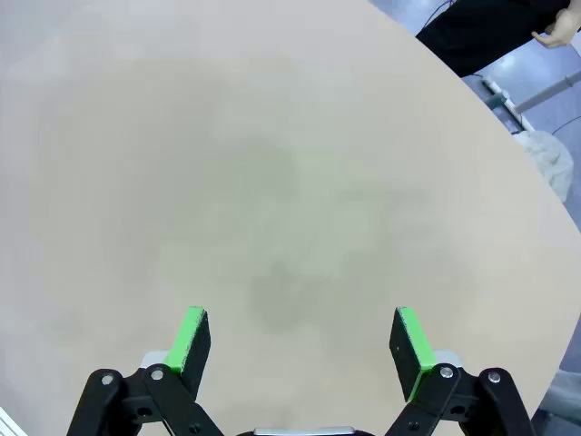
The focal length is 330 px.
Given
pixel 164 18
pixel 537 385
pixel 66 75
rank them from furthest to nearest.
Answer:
pixel 537 385
pixel 164 18
pixel 66 75

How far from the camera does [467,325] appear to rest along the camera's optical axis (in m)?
0.29

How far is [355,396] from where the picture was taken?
25.9 cm

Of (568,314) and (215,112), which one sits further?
(568,314)

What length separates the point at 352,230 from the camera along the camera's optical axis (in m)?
0.28

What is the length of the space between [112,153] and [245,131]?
0.384 ft

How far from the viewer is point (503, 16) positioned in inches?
25.12

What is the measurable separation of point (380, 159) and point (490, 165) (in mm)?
142

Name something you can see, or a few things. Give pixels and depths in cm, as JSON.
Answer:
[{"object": "pale crumpled cloth", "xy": [548, 161], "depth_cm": 83.2}]

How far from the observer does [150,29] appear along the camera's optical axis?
0.862 ft

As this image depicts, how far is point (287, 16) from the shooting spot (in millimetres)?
290

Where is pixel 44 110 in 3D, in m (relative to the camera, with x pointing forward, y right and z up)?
(0.236, -0.237, 0.110)

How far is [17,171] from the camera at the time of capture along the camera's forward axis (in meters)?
0.23

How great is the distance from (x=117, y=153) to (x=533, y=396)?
1.764 feet

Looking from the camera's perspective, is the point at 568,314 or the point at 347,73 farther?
the point at 568,314

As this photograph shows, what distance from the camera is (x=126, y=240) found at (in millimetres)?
241

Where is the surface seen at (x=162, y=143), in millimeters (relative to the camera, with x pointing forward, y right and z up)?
(254, -109, 68)

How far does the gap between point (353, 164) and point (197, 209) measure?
13.8cm
